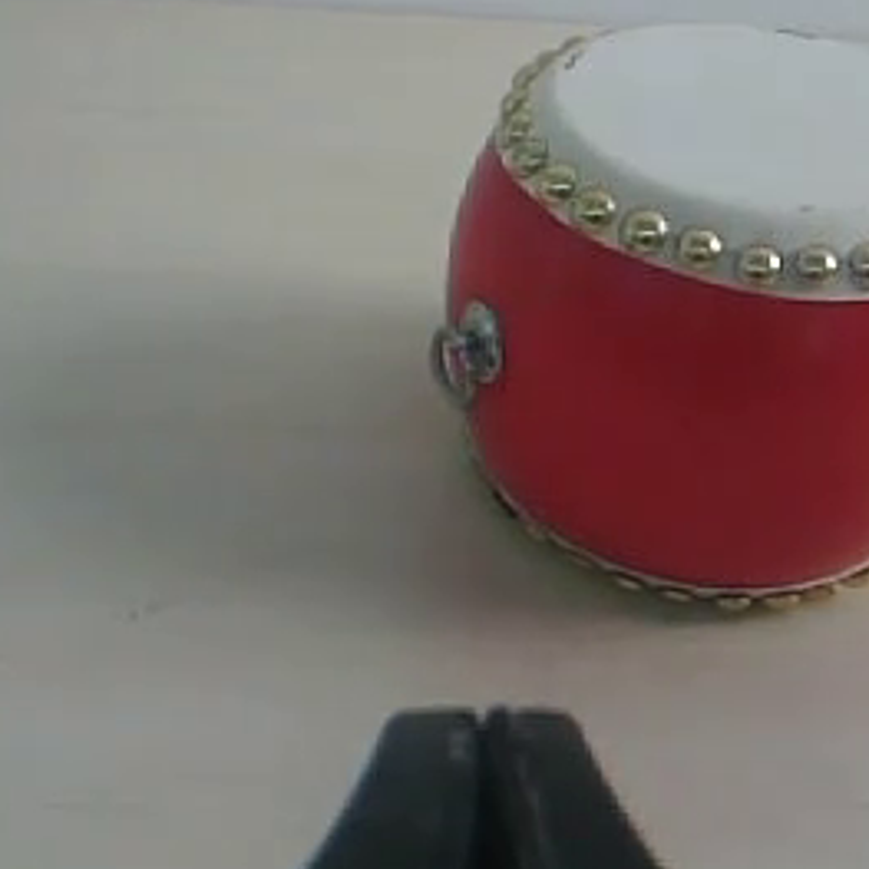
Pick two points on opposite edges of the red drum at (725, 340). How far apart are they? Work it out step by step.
Actual size: about 14.5 cm
Edge pixels: (681, 595), (779, 35)
Apparent size = sqrt((779 - 681)^2 + (595 - 35)^2) = 569 px
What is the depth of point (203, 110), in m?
0.60
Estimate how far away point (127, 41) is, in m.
0.64
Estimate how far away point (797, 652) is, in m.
0.39
